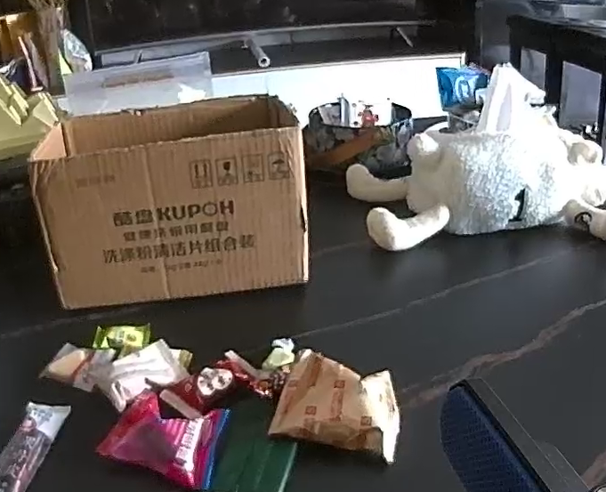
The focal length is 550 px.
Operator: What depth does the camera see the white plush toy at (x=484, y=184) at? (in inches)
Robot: 21.8
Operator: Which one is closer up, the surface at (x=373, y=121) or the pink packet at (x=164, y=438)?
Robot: pink packet at (x=164, y=438)
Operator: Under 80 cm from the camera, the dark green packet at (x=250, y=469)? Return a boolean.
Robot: true
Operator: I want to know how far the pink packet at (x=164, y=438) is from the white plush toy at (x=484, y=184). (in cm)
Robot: 40.4
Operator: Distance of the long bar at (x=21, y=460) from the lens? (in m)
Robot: 0.309
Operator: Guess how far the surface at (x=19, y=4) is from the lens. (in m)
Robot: 1.596
